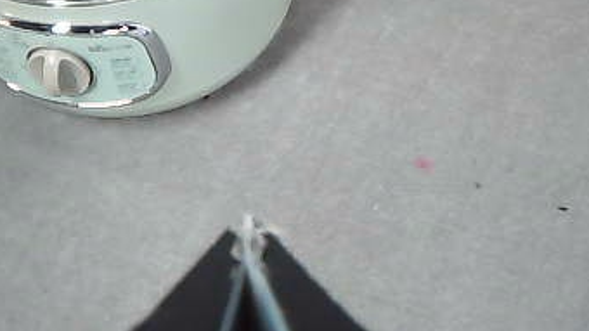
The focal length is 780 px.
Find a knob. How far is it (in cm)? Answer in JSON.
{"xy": [61, 73], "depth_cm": 47.3}
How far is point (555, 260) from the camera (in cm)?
47.3
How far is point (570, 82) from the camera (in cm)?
54.3
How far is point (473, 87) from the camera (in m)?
0.55
